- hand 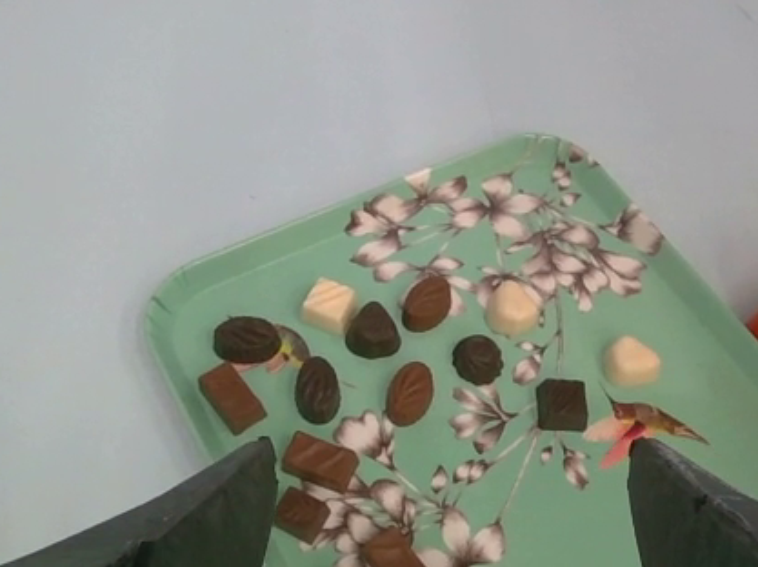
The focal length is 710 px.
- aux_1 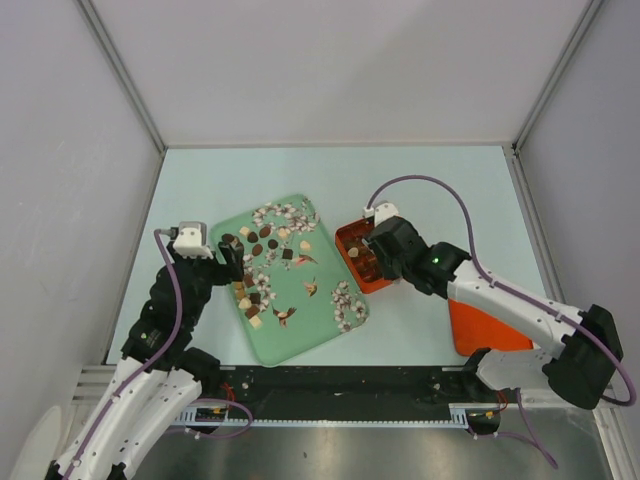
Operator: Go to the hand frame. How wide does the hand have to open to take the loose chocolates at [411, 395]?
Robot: 25 mm
